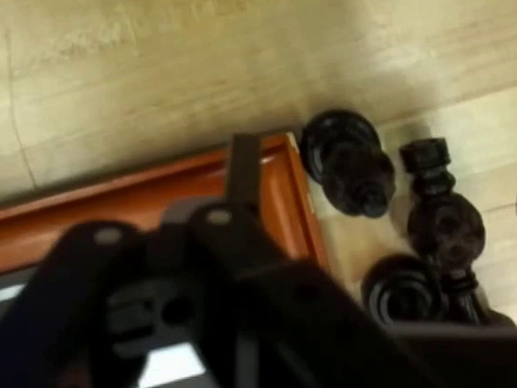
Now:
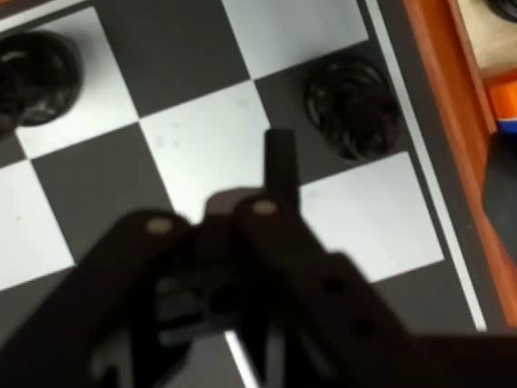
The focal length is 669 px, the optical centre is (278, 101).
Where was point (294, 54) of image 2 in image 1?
hidden
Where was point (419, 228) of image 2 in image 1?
out of view
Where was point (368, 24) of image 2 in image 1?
hidden
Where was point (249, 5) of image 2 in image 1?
hidden
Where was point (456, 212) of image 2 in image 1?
out of view
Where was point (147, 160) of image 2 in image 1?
out of view
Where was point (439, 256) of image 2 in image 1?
out of view
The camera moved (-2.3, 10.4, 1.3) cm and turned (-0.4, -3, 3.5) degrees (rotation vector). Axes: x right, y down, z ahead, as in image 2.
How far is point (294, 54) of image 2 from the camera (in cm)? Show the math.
Same point in image 1: hidden, so can't triangulate
Depth by eye: about 22.2 cm
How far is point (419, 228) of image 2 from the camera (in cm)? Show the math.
Same point in image 1: out of view, so can't triangulate
Depth by eye: about 23.4 cm
